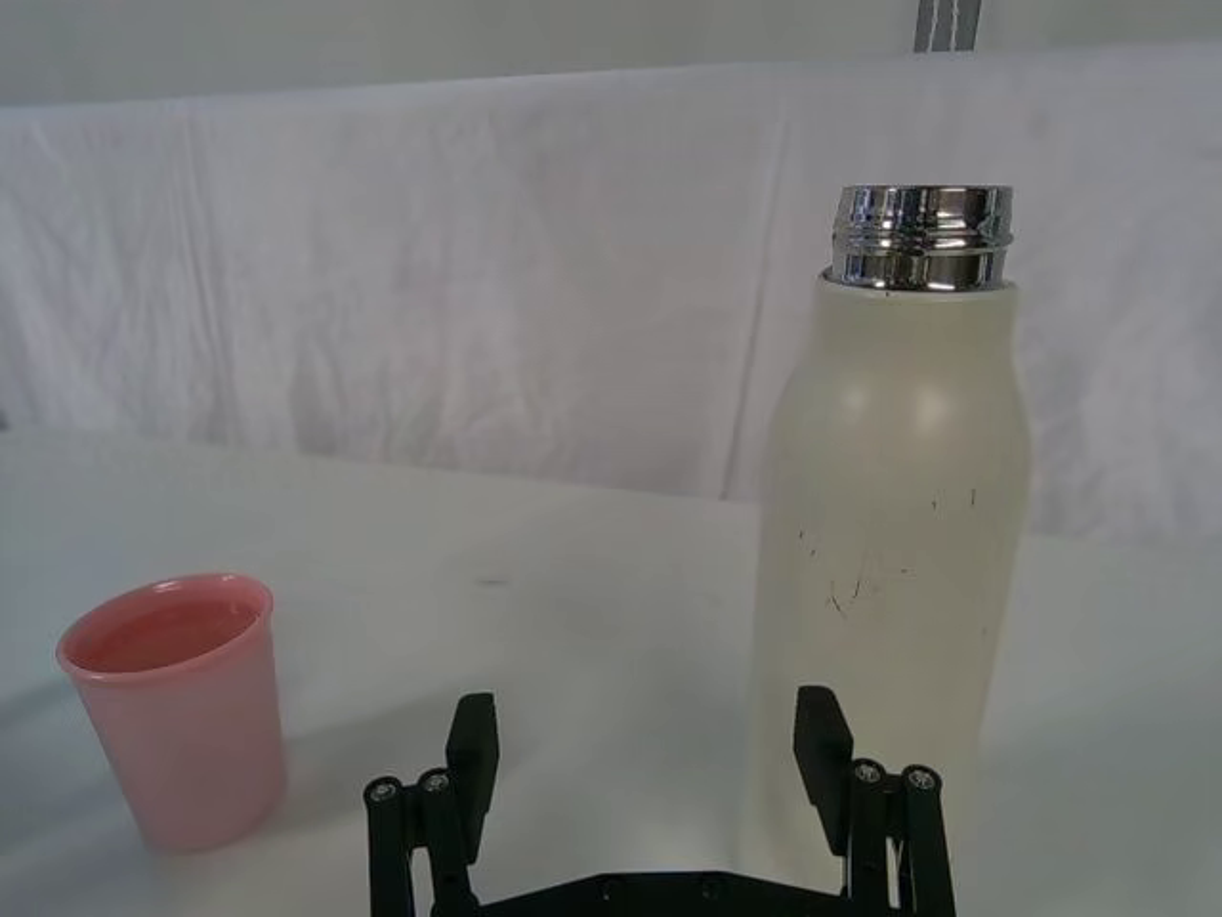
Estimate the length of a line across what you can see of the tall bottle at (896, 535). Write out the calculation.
Actual span: about 6.3 cm
Edge pixels: (763, 527), (1016, 544)
Apparent span = sqrt((1016 - 763)^2 + (544 - 527)^2) = 254 px
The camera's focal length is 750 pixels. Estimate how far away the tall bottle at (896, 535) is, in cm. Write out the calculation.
Distance from the camera = focal length * actual span / apparent span = 750 * 6.3 / 254 = 18.6 cm
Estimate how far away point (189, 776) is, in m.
0.255
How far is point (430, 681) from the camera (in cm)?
36.4
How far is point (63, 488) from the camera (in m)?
0.613
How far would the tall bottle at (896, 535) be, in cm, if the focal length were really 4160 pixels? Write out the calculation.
Distance from the camera = focal length * actual span / apparent span = 4160 * 6.3 / 254 = 103.2 cm
